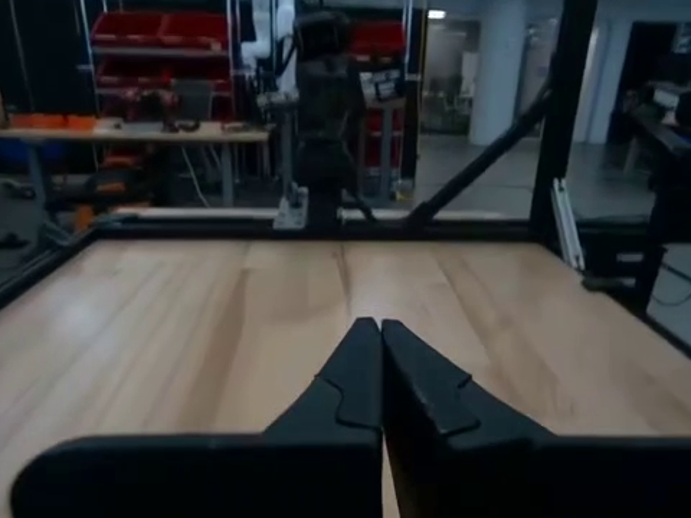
How far is the spot at (477,68) from where the picture was taken? In centimeters, please. Digits only.

492.0

Find the distance between the spot at (462,68) and the camera. In centimeters, please. Digits only.

493.9

Which sits further from the lens, the spot at (202,128) or the spot at (110,344)?

spot at (202,128)

What's the depth of the spot at (301,384) in this frame? In centimeters, please. Digits only.

40.8

